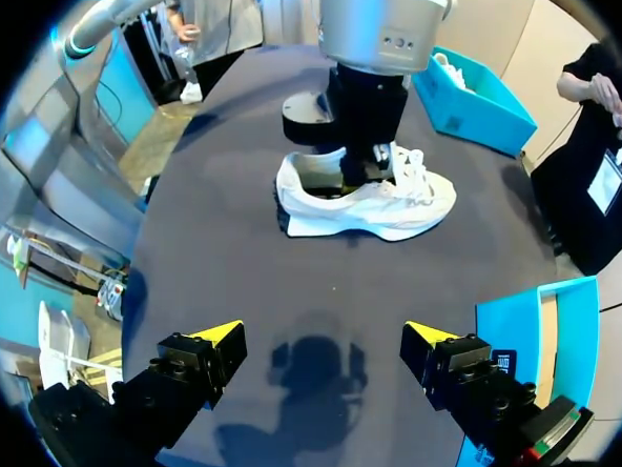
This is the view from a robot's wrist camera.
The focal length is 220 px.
Of point x=329, y=139 and point x=173, y=291, the one with the larger depth is point x=173, y=291.
Point x=366, y=270 has a depth from the camera of 316 mm.
Point x=331, y=360 lies at roughly 268 mm from the camera.
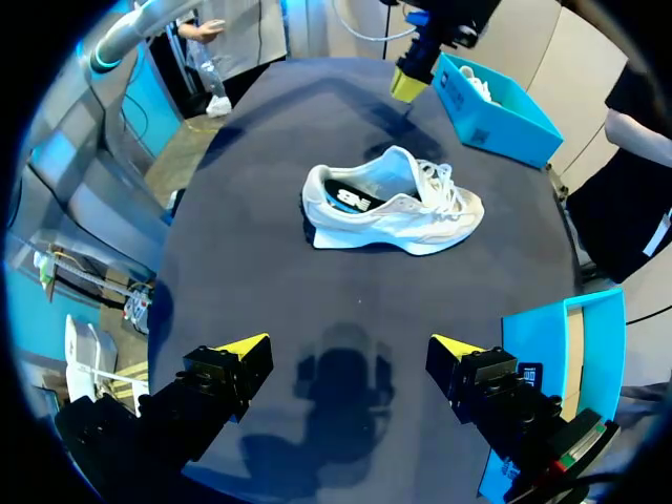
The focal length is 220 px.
Point x=423, y=317 has a depth from the camera of 305 mm.
Point x=533, y=275 lies at roughly 329 mm from the camera.
